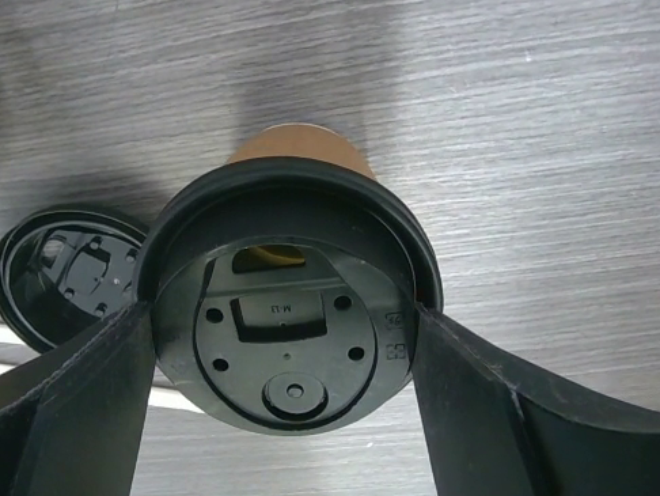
After going 0.05 m forward, am I still short of the black lid at pixel (63, 268)? Return a boolean. -> True
hand lined up w/ the black lid at pixel (63, 268) to within 0.05 m? Return a boolean. -> False
